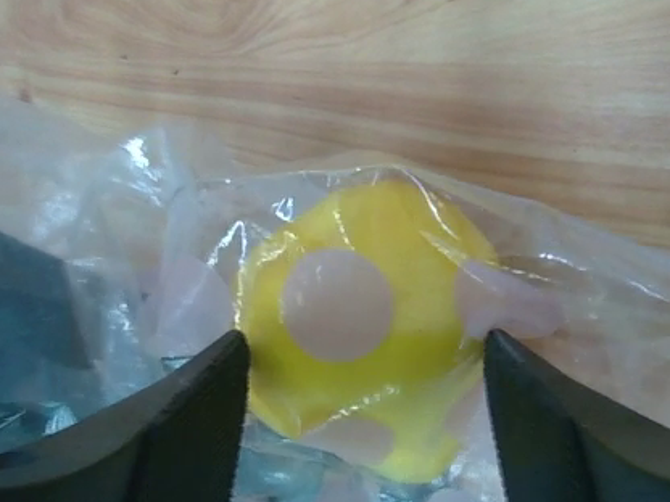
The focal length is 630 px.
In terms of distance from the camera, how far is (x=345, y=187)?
15.0 cm

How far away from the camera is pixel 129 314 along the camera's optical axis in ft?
0.64

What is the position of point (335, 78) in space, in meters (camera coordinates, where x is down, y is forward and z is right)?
(-0.058, 0.212, 0.001)

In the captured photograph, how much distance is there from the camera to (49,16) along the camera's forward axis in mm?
340

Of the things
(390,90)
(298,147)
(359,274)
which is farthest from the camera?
(298,147)

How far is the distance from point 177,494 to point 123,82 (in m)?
0.24

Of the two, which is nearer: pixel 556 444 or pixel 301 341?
pixel 556 444

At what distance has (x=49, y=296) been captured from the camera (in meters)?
0.18

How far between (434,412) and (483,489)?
1.39 inches

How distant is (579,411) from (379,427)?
0.06m

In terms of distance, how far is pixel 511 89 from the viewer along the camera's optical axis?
0.558 ft

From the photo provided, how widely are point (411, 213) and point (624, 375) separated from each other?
2.81 inches

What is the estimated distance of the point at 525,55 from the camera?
0.544 ft

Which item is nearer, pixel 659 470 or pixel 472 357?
pixel 659 470

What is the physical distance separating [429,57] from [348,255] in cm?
7.7

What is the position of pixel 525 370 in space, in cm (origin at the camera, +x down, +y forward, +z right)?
(2.3, 11.8, 3.7)

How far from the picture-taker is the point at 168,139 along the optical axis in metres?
0.28

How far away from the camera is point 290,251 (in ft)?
0.48

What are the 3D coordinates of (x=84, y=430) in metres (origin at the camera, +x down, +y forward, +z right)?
(0.026, 0.091, -0.036)

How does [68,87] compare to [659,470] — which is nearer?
[659,470]

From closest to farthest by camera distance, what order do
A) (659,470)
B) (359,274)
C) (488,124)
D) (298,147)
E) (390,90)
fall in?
(659,470) → (359,274) → (488,124) → (390,90) → (298,147)

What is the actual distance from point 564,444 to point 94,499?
0.07 metres

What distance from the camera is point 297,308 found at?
0.470 feet
